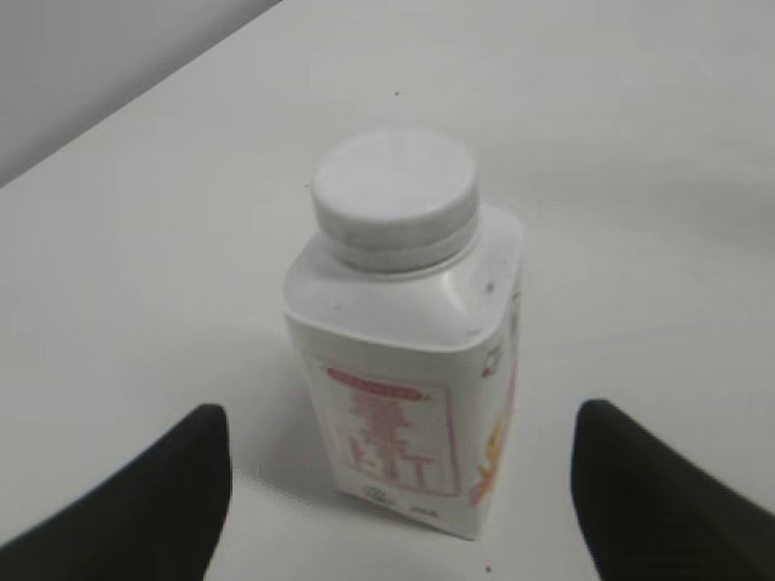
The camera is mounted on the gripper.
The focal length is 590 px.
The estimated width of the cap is 0.036 meters.
